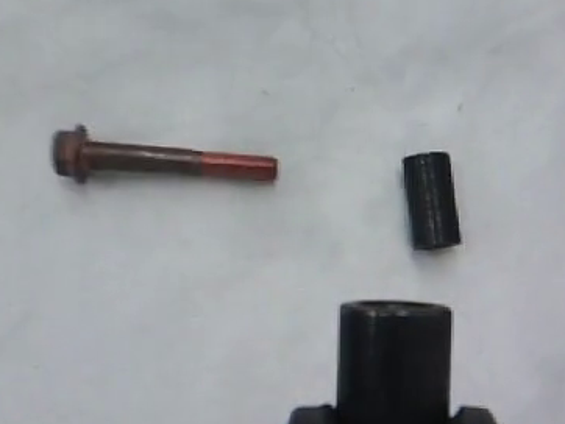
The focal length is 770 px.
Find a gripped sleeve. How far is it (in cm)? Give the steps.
Location: (394, 359)
Edges: (335, 420), (448, 423)
Apparent size = √((448 - 335)² + (423 - 420)²) = 113 px
True size ≈ 1.7 cm
Distance from the camera = focal length × true size / apparent size = 770 × 1.7 / 113 = 11.6 cm
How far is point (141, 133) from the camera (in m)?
0.267
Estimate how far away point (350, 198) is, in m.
0.275
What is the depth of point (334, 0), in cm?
28.1
